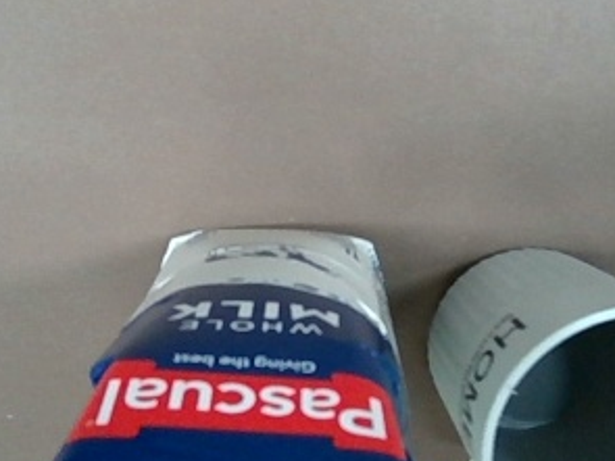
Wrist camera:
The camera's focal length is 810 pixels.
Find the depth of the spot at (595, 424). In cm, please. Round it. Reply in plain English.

About 30 cm.

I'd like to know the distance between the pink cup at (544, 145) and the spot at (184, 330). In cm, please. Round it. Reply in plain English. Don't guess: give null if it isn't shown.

null

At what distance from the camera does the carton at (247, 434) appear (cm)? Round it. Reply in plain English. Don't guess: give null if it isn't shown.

Approximately 13 cm.

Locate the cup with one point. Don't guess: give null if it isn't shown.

(601, 414)

